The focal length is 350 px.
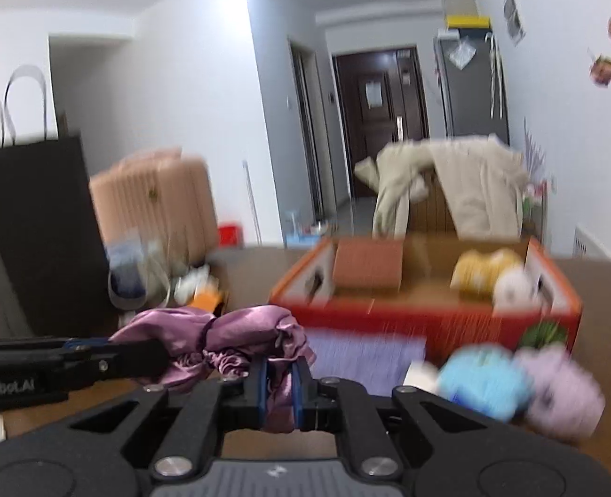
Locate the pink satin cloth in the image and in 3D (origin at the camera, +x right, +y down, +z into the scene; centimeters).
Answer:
(230,332), at (-3.2, 3.6, 14.4)

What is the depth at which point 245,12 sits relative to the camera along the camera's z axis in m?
2.446

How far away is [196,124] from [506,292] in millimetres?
3112

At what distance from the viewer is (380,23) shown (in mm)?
3910

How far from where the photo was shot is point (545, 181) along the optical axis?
5.345 feet

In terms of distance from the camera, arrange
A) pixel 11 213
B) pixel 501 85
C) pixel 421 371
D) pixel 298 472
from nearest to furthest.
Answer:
pixel 298 472, pixel 421 371, pixel 11 213, pixel 501 85

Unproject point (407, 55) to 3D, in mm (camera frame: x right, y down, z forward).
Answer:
(1368, -2557, 3992)

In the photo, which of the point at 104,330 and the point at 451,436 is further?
the point at 104,330

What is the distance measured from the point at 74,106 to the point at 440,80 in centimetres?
410.3

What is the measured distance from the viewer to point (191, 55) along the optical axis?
2.737m

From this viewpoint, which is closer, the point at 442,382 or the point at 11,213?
the point at 442,382

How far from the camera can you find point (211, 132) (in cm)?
294.4

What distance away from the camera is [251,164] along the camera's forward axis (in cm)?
292.5

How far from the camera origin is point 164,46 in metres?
2.785

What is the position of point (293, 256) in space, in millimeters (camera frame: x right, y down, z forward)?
(-24, 15, 714)

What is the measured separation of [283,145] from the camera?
10.098 ft

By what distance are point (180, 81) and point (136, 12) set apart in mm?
1076

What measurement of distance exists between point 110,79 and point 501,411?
4.194 m
